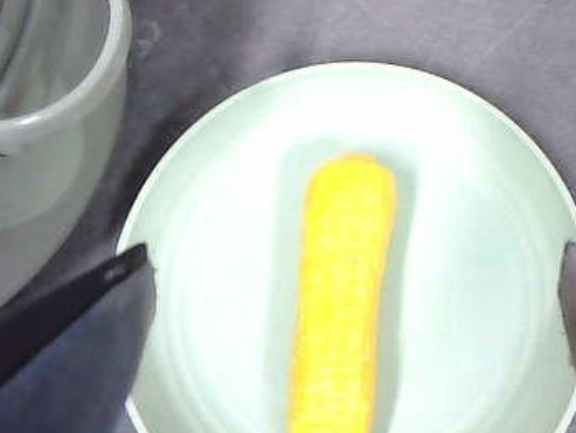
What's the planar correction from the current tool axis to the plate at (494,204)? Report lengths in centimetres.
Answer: Right 6.3 centimetres / down 8.8 centimetres.
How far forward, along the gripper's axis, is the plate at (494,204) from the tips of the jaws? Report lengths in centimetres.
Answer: 18.8 centimetres.
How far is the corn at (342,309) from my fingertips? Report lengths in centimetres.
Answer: 16.7 centimetres.
